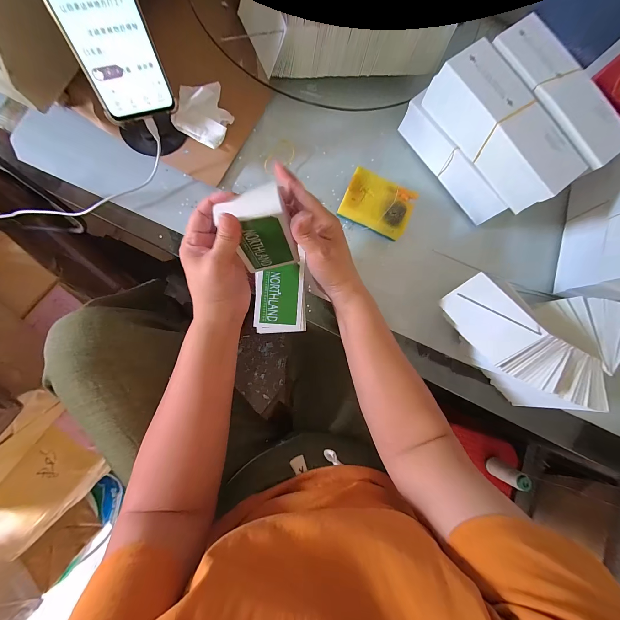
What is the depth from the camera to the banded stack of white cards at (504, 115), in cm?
33.7
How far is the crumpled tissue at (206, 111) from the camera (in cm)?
36.8
